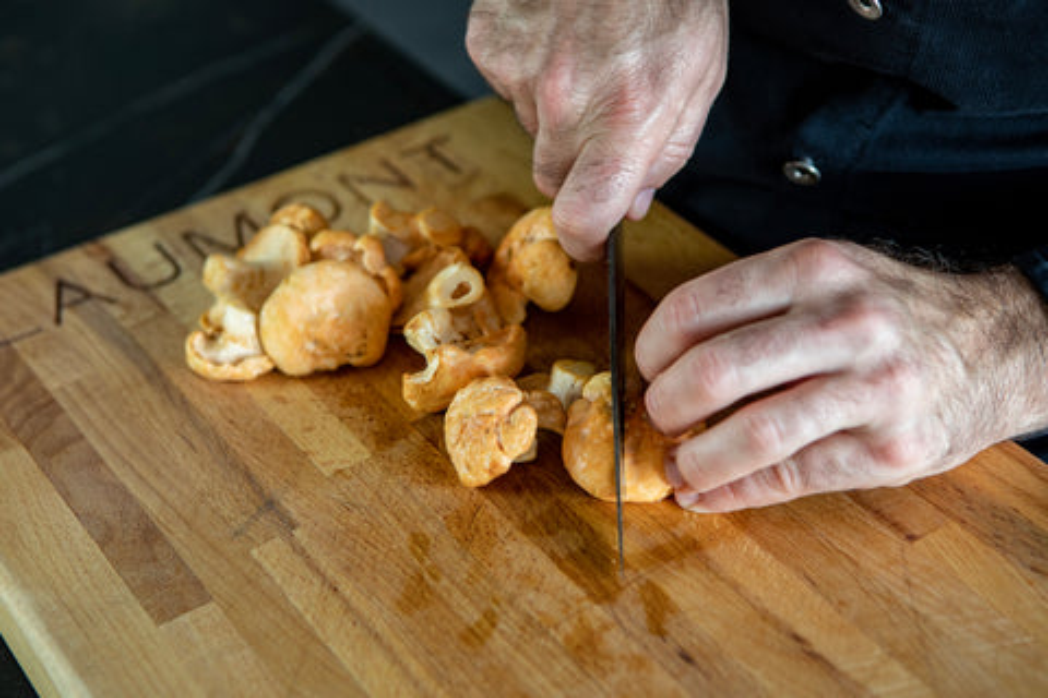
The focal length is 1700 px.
1. Measure longest side of the pile of mushrooms at (439, 319). (in mm)
186
